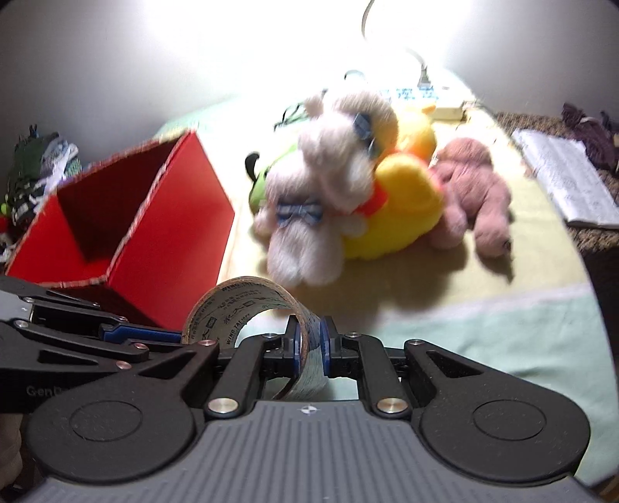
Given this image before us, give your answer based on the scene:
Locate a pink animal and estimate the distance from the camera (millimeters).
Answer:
(476, 193), 258 millimeters

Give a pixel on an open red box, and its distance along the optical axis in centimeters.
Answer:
[166, 252], 22.4 centimeters

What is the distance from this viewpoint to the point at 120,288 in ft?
0.545

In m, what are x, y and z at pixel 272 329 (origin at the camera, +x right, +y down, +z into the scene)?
(-0.032, 0.067, 0.241)

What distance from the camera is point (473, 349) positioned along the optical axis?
208 millimetres

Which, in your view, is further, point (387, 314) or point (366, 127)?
point (387, 314)

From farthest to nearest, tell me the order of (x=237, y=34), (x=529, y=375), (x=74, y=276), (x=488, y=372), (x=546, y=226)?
1. (x=237, y=34)
2. (x=74, y=276)
3. (x=546, y=226)
4. (x=529, y=375)
5. (x=488, y=372)

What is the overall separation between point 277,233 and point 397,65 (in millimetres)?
586

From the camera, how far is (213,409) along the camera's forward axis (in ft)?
0.178

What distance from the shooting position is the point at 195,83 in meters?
0.623

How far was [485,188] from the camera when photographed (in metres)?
0.256

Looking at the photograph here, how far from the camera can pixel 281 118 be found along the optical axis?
53.6 centimetres

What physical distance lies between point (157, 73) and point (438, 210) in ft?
2.542

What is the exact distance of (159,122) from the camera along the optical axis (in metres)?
0.707

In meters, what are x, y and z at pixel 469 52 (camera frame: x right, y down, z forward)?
(0.396, -0.491, 0.505)

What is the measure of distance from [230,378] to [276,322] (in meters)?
0.181

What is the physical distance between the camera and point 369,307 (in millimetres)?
256

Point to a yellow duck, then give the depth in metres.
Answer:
(406, 201), 0.213 metres

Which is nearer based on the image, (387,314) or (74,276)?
(387,314)

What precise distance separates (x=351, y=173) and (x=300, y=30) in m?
0.561

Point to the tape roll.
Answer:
(247, 293)

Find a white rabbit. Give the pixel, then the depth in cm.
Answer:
(329, 174), 19.3 cm

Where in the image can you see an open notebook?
(560, 181)
